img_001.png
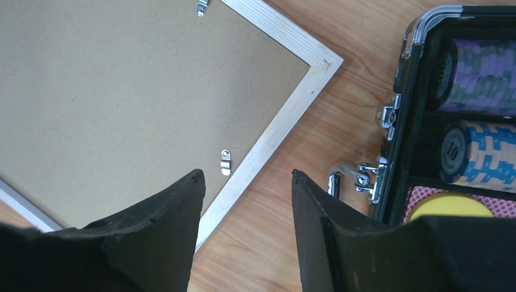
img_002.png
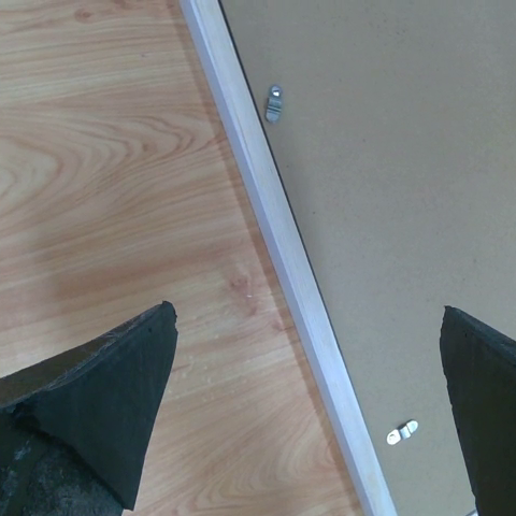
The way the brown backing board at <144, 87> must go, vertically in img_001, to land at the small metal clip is down.
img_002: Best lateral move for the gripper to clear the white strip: right.
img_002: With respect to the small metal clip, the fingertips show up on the right side of the frame.
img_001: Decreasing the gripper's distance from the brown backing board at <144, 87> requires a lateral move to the left.
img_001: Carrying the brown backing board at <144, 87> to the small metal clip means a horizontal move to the right in the frame.
